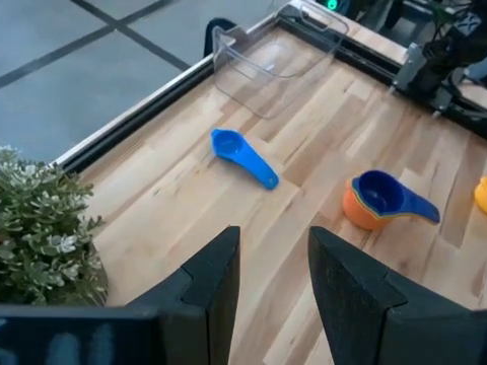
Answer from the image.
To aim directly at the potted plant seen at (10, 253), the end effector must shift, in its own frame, down.
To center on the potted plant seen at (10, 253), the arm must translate left.
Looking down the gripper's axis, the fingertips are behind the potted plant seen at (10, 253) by 9cm.
